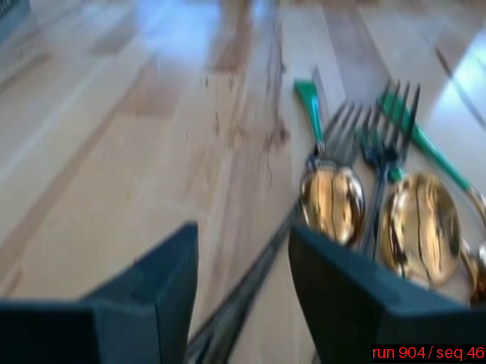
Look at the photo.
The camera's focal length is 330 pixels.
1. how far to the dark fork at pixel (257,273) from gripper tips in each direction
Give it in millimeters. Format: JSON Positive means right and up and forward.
{"right_mm": 13, "up_mm": -35, "forward_mm": 31}
